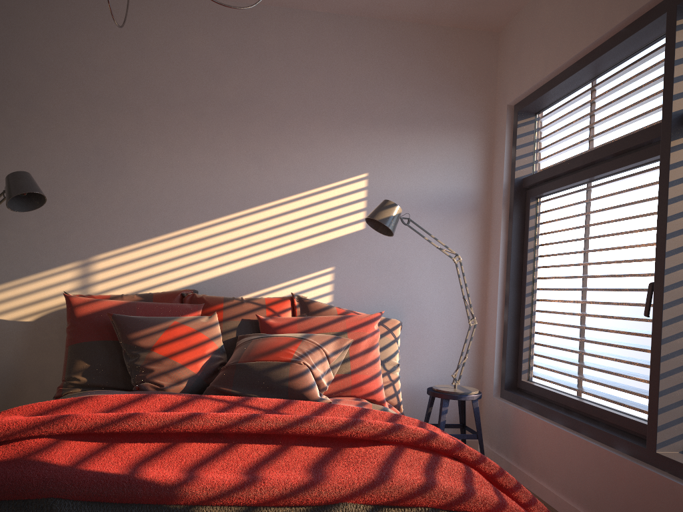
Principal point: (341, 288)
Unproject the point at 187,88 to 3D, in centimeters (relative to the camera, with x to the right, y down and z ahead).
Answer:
(-99, -129, 380)

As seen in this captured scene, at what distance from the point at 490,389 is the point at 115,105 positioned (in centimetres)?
305

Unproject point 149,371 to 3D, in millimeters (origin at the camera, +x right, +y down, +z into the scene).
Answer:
(-941, 404, 2888)

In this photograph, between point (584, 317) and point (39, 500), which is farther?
point (584, 317)

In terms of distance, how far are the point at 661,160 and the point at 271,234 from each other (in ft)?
7.55

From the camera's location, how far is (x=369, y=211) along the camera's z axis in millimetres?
3978

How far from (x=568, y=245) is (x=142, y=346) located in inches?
94.5

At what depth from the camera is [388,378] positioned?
348cm

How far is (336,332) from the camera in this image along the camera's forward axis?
10.8 feet

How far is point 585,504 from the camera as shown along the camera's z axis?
9.13ft

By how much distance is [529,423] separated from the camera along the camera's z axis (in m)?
3.37

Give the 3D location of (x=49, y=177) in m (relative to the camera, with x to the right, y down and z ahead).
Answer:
(-1.82, -0.70, 3.68)

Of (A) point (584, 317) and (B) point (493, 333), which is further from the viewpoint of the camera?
(B) point (493, 333)

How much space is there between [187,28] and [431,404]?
287 cm

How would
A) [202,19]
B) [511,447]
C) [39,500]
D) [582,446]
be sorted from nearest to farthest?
[39,500] → [582,446] → [511,447] → [202,19]

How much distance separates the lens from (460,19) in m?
3.93

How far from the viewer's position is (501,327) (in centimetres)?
391

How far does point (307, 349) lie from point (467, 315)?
118 cm

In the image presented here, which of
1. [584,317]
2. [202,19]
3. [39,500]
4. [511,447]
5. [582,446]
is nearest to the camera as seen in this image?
[39,500]

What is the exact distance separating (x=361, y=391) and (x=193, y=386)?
0.86m

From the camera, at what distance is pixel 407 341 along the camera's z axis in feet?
13.2

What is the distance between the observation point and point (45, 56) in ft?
12.1

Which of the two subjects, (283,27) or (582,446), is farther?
(283,27)
